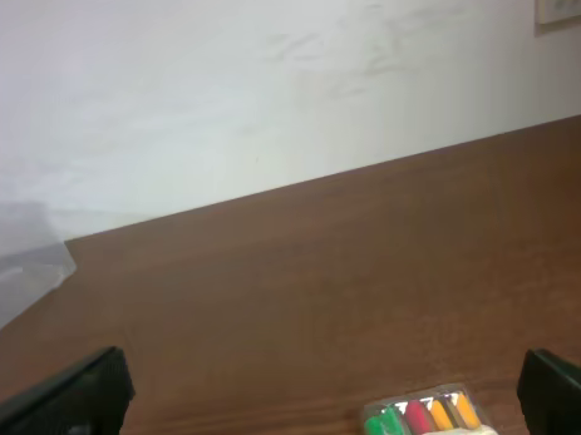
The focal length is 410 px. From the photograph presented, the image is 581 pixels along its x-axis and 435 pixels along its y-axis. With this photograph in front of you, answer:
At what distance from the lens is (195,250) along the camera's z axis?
0.538 m

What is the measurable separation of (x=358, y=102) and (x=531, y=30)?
255mm

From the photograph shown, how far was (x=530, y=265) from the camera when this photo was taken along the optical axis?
34.5 centimetres

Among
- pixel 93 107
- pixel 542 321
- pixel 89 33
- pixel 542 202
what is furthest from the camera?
pixel 93 107

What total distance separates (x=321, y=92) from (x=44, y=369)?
46.0cm

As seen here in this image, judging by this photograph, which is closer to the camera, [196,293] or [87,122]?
[196,293]

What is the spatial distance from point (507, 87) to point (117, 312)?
0.595 m

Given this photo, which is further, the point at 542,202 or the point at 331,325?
the point at 542,202

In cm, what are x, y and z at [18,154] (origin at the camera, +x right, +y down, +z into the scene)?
(-39.4, -9.1, 61.8)

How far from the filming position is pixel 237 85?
0.570 metres

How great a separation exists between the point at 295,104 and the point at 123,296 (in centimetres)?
33.7

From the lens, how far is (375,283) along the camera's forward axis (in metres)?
0.381

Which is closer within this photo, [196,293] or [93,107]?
[196,293]

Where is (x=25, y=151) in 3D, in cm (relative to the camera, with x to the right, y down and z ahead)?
(-38.2, -9.6, 61.5)

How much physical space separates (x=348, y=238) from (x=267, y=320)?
0.140 meters

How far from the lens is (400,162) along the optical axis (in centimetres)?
61.1

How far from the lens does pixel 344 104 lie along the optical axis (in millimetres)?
582

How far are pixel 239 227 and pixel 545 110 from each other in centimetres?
48.8

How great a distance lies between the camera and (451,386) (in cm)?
26.7

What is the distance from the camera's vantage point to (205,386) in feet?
1.083

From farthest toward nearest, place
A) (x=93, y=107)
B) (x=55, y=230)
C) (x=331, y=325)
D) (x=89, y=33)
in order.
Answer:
(x=55, y=230), (x=93, y=107), (x=89, y=33), (x=331, y=325)

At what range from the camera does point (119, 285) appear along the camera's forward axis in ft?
1.680

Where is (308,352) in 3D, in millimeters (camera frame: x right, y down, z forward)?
(15, 110, 331)
